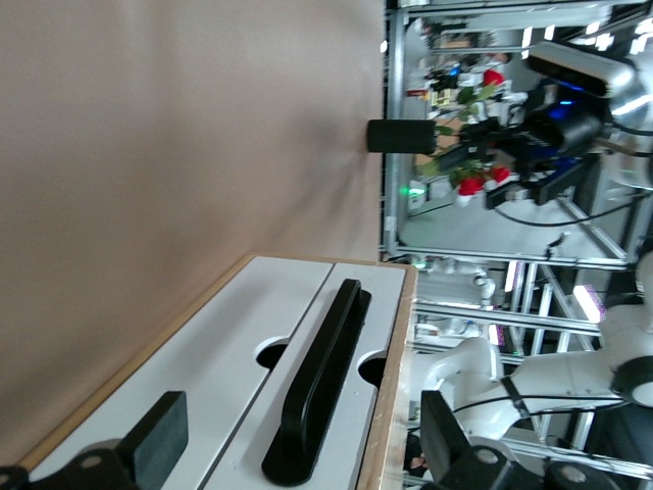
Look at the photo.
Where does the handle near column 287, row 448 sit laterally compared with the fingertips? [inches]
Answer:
left by 0.6
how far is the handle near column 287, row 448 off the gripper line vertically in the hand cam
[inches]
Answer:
down by 2.4
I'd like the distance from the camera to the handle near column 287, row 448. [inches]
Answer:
9.2
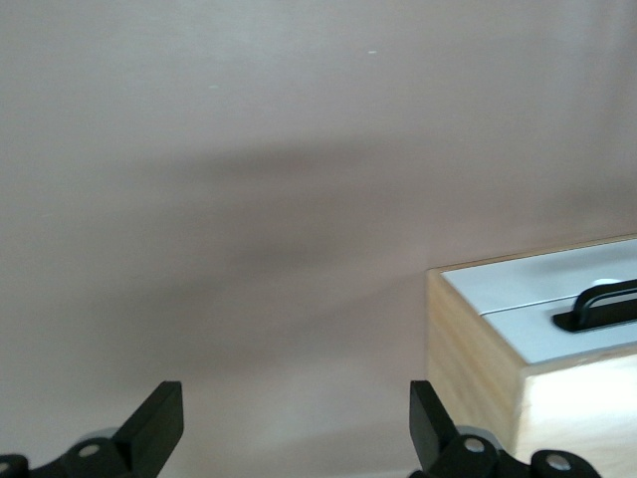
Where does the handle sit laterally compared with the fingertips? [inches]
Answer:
right by 10.3
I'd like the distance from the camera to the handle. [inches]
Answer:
14.3
